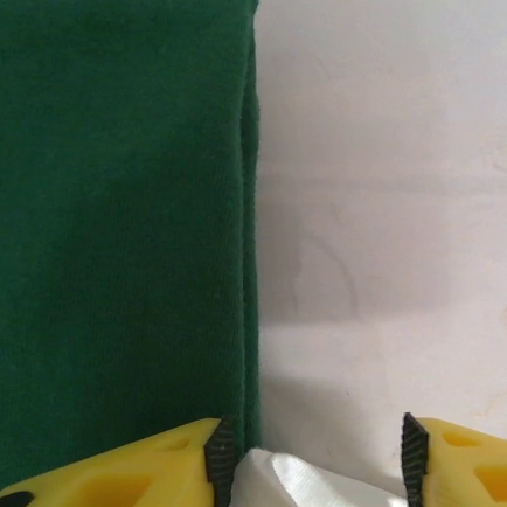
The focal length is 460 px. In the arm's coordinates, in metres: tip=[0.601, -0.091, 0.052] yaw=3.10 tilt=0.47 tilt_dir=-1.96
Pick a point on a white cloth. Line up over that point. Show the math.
White cloth: pixel (291, 505)
Spot straight below the gripper: (300, 405)
Gap right in the image ≈ -0.006 m
Gap up in the image ≈ -0.011 m
Image right, in the arm's axes = (cos(yaw), sin(yaw)) = (cos(3.10), sin(3.10)) = (-0.999, 0.042)
Image up, in the arm's axes = (-sin(yaw), cos(yaw)) = (-0.042, -0.999)
Move = gap right * image right + gap up * image up = -0.006 * (-0.999, 0.042) + (-0.011) * (-0.042, -0.999) = (0.006, 0.011) m
Target = tip + move = (0.601, -0.091) + (0.006, 0.011) = (0.607, -0.080) m
Length of the move = sqrt(0.006^2 + 0.011^2) = 0.013 m
Lined up to begin with (within 0.02 m)? 0.013 < 0.02, so yes
